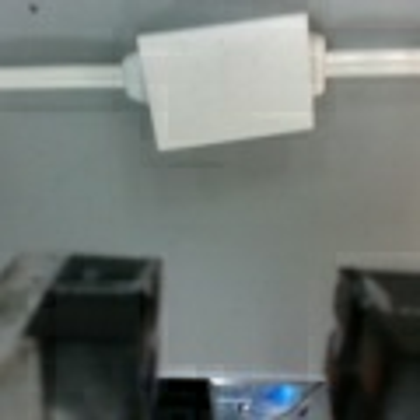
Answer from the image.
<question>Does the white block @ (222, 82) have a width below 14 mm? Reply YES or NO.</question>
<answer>NO</answer>
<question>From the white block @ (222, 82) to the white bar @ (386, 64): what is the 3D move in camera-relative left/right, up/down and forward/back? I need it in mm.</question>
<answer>right: 45, up: 6, forward: 6</answer>
